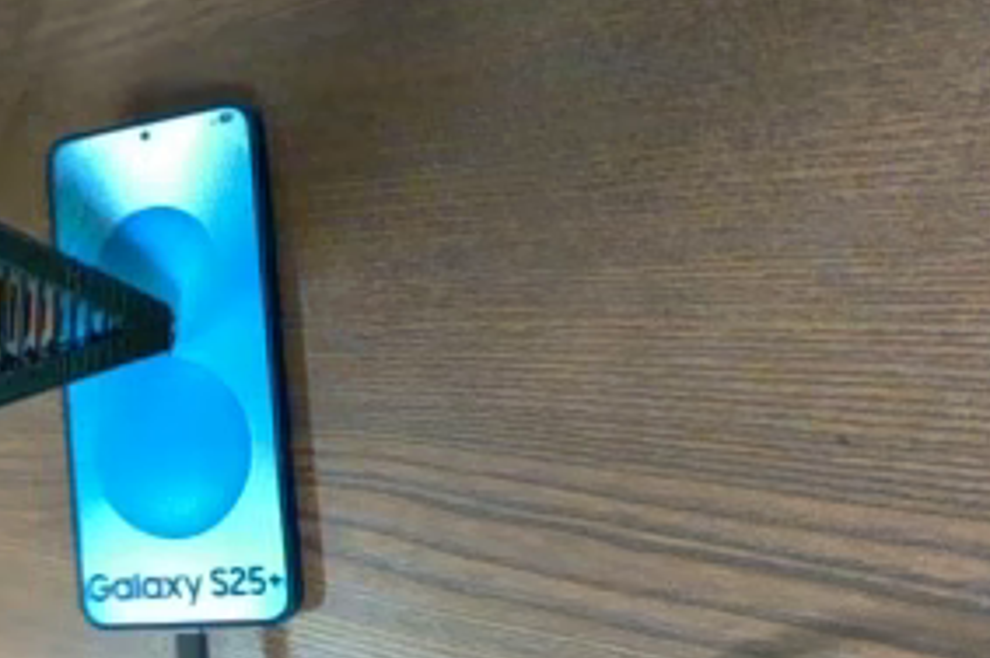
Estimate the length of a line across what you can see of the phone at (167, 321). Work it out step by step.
Physical size: about 15.8 cm
Edges: (151, 123), (192, 625)
Apparent size = sqrt((192 - 151)^2 + (625 - 123)^2) = 504 px
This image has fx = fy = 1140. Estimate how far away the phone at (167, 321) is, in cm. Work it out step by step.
Depth = focal length * physical size / apparent size = 1140 * 15.8 / 504 = 35.7 cm
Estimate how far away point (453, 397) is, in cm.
30.3
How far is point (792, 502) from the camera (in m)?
0.24
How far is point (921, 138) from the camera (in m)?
0.22
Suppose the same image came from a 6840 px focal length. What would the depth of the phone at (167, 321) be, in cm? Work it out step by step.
Depth = focal length * physical size / apparent size = 6840 * 15.8 / 504 = 214.4 cm
